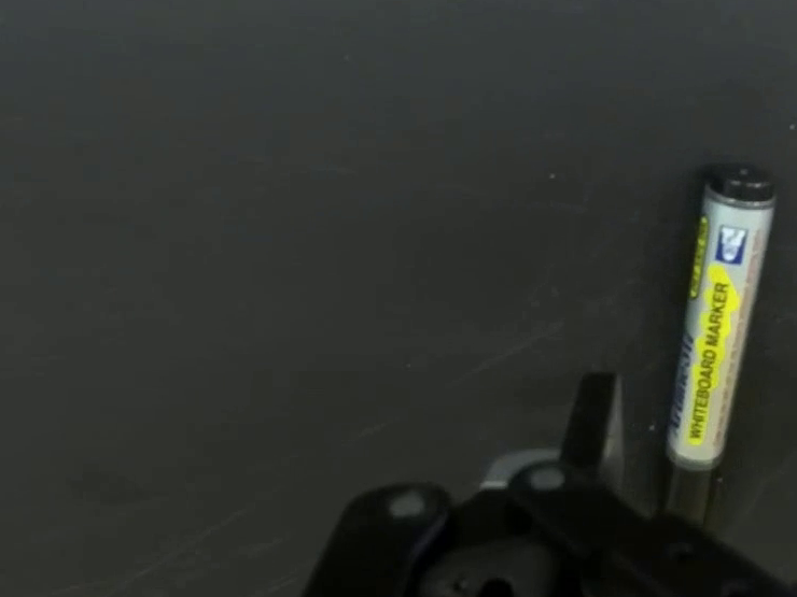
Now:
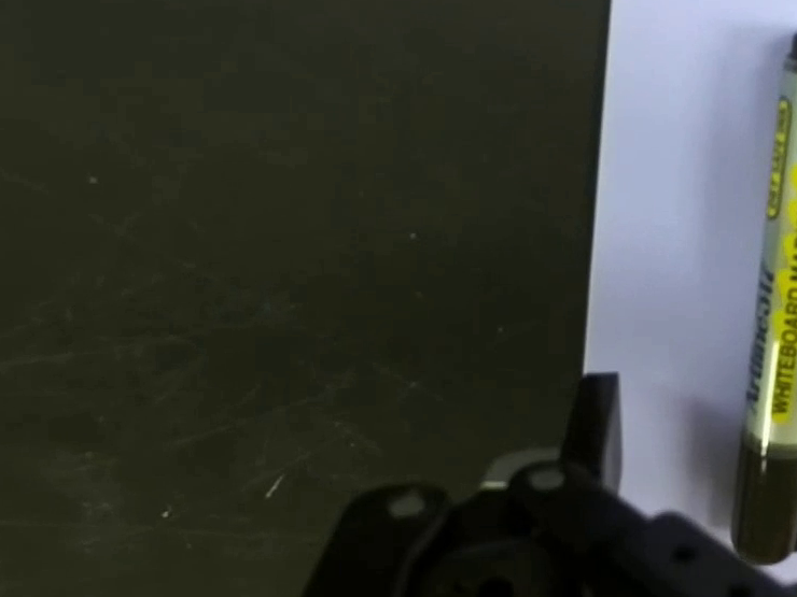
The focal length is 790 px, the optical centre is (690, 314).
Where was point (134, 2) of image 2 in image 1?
[556, 21]
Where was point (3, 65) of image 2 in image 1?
[477, 110]
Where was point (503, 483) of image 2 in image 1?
on the gripper
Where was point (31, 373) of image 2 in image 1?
[538, 347]
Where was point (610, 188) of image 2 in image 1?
out of view
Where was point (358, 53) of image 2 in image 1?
out of view
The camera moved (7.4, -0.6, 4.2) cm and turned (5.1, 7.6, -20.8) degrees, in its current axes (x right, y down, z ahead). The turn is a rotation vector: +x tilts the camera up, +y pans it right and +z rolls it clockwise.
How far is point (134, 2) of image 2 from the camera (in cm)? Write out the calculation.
Same point in image 1: (556, 21)
Lens distortion: small
Corrected for the turn = (556, 21) rotated by (-5.1, -7.6, 20.8) degrees = (554, 45)
Disparity in x = 554 - 134 = 420 px
Pixels from centre = 554 - 690 = -136 px
Depth = (focal length * move right - pixels from centre * move ahead) / disparity = (790 * 7.4 - (-136) * 4.2) / 420 = (5846 - (-571.2)) / 420 = 6417.2 / 420 = 15.3 cm
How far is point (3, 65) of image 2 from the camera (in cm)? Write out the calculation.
Same point in image 1: (477, 110)
Lens distortion: small
Corrected for the turn = (477, 110) rotated by (-5.1, -7.6, 20.8) degrees = (445, 94)
Disparity in x = 445 - 3 = 442 px
Pixels from centre = 445 - 690 = -245 px
Depth = (focal length * move right - pixels from centre * move ahead) / disparity = (790 * 7.4 - (-245) * 4.2) / 442 = (5846 - (-1029)) / 442 = 6875 / 442 = 15.6 cm
